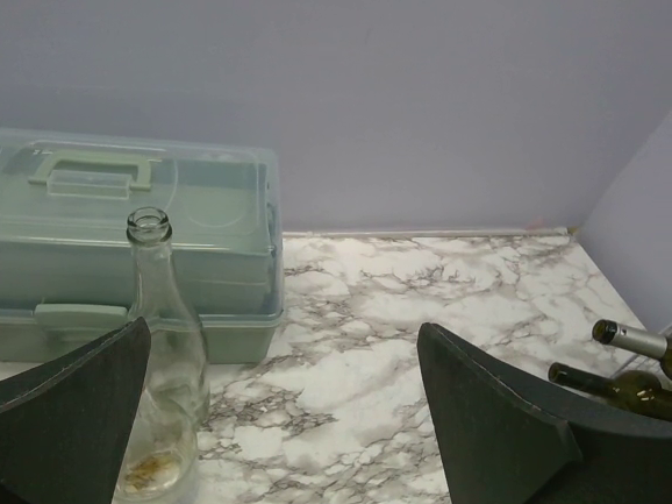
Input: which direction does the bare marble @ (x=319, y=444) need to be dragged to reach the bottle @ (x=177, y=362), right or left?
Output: left
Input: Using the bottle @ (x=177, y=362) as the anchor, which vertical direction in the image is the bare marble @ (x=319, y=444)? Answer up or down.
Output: down
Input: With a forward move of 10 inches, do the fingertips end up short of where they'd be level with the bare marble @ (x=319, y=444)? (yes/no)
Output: No
